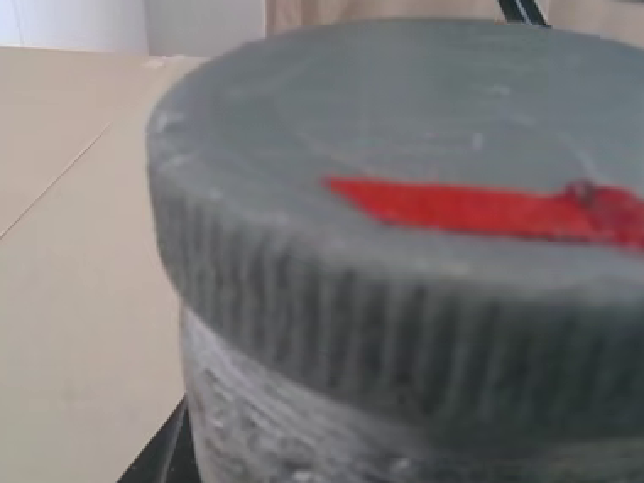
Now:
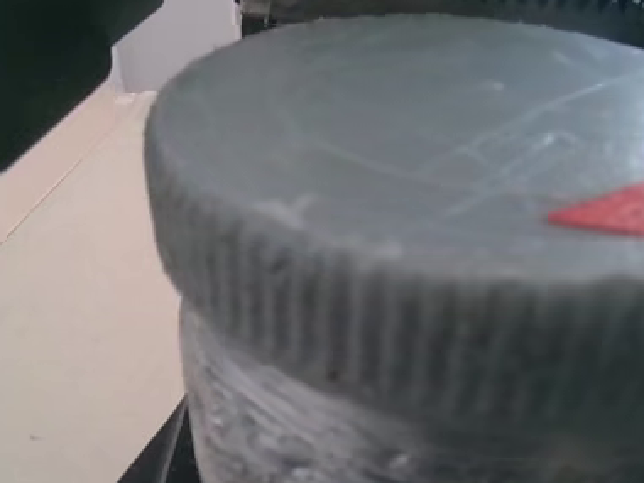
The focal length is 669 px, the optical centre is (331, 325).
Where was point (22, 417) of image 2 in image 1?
[55, 378]
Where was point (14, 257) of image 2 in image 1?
[44, 219]
